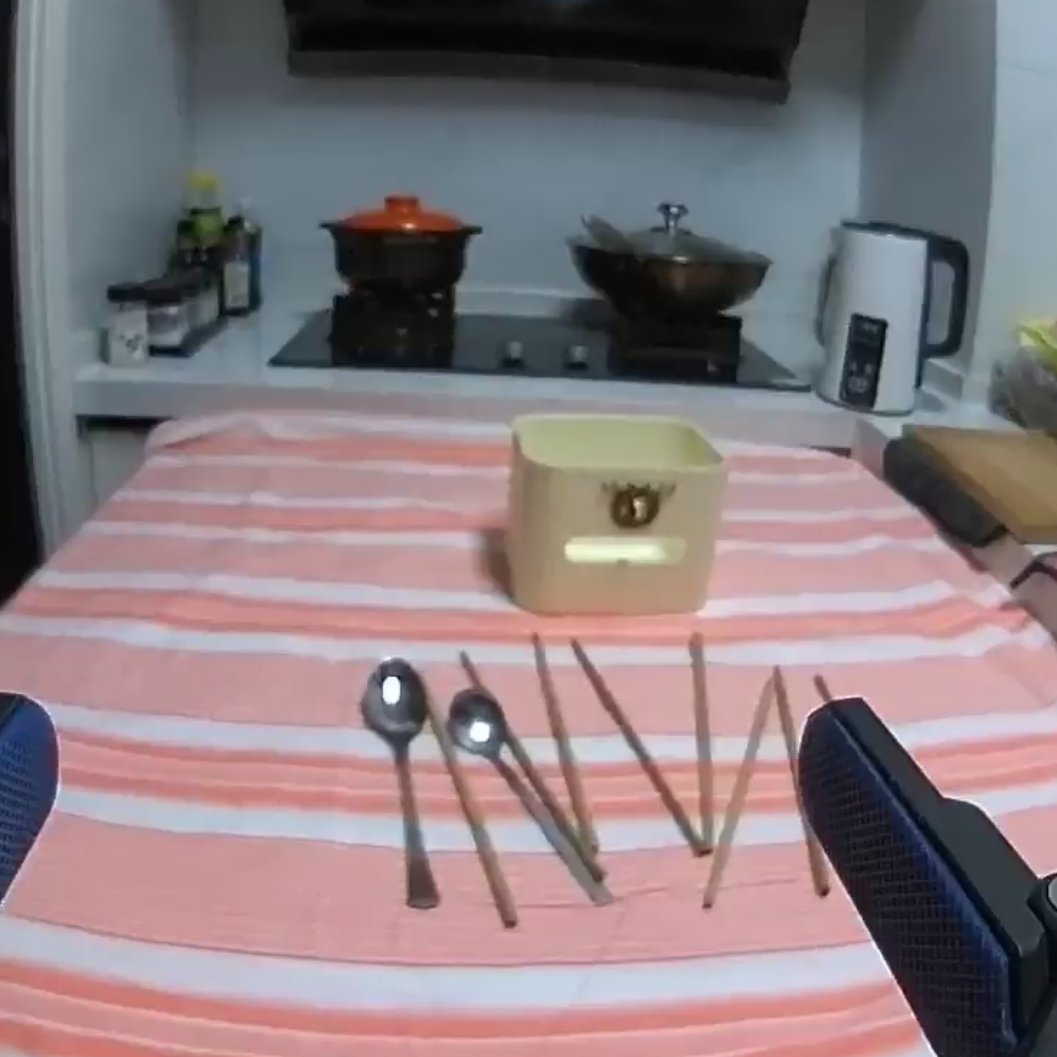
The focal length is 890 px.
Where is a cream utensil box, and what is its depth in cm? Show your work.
Location: (611, 494)
Opposite edges: (509, 514), (719, 514)
Size in pixels = 719 - 509 = 210 px
Real size: about 16.5 cm
Distance = focal length * real size / size in pixels = 890 * 16.5 / 210 = 69.9 cm
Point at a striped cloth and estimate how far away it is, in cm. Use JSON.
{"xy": [202, 1014], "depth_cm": 31.7}
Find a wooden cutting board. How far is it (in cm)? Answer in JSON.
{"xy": [1034, 481], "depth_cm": 76.2}
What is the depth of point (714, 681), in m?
0.589
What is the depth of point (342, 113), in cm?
155.1
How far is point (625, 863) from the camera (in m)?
0.423
